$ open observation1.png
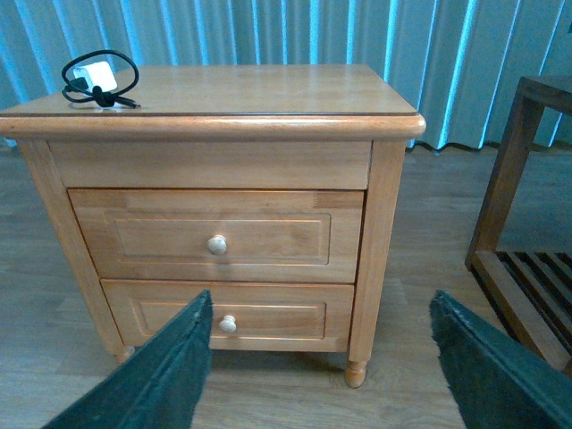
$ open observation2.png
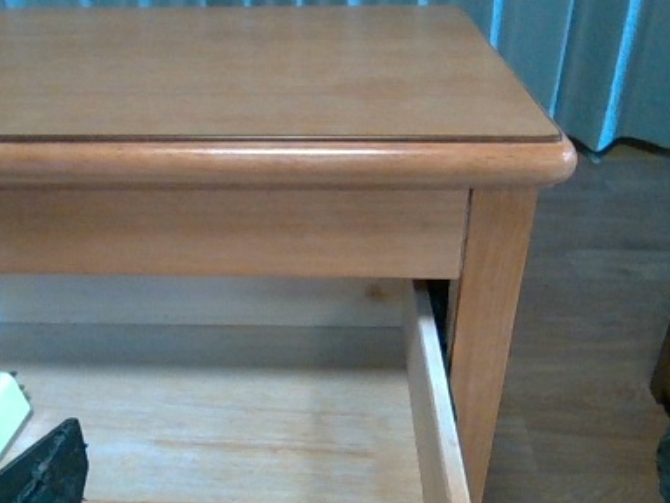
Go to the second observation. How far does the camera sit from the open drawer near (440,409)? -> It's roughly 381 millimeters from the lens.
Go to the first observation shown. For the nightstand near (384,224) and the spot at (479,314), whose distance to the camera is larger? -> It would be the spot at (479,314).
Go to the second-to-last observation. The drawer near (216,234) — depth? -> 469 millimeters, roughly.
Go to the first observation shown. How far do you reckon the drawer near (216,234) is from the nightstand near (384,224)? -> 217 millimeters or so.
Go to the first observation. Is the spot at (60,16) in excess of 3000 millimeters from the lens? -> Nope
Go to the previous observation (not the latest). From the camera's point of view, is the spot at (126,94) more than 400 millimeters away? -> Yep
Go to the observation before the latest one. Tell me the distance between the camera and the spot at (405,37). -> That's 1514 millimeters.
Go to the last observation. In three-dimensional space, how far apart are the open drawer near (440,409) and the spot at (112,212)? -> Around 219 millimeters, point to point.
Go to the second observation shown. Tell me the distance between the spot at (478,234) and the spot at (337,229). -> About 82 millimeters.
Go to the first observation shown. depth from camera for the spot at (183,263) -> That's 496 millimeters.
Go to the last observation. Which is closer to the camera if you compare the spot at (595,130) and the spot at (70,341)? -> The spot at (70,341) is nearer.
